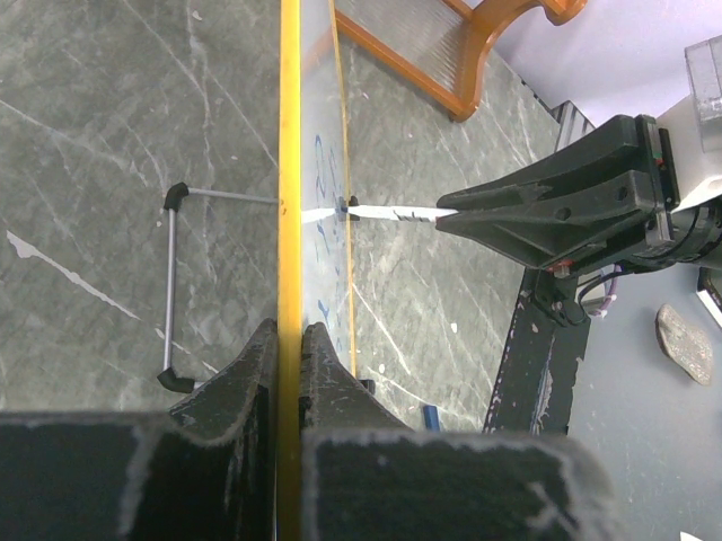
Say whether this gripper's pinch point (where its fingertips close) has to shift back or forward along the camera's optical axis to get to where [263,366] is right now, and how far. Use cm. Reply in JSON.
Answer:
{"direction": "back", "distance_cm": 4.5}

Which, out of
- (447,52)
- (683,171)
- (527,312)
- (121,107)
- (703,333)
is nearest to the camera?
(683,171)

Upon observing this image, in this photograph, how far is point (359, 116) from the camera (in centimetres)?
51.2

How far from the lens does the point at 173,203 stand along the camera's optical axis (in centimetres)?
36.1

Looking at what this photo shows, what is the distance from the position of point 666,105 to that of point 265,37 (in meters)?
0.617

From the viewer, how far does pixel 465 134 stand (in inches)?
24.17

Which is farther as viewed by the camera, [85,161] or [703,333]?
[703,333]

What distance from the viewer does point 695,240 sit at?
315mm

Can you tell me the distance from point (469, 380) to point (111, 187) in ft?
1.229

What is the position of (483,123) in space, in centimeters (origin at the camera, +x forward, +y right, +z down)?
(64.5, 15.6, -19.0)

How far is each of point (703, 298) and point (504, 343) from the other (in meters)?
0.531

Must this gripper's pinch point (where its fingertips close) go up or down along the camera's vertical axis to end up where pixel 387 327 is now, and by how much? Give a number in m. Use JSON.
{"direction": "down", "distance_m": 0.034}

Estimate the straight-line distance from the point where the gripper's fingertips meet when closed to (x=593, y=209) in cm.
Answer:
21.3

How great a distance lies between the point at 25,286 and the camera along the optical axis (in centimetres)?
28.9

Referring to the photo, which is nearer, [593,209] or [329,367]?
[329,367]

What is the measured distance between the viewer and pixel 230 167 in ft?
1.322

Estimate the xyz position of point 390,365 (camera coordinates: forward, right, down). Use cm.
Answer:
(44.7, 2.6, 8.7)

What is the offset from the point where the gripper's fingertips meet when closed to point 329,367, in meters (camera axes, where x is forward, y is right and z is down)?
(-0.045, 0.013, 0.002)

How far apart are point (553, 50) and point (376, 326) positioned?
54.8 cm

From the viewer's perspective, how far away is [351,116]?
0.504 meters

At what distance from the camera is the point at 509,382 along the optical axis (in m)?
0.533

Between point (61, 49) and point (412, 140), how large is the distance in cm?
35.0

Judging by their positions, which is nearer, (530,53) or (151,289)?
(151,289)

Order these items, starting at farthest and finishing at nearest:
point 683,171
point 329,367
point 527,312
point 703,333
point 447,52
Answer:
point 703,333
point 447,52
point 527,312
point 683,171
point 329,367

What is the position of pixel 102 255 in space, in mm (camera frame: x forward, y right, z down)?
(322, -180, -11)

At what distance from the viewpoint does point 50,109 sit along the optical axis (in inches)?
12.88

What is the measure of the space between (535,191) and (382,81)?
11.47 inches
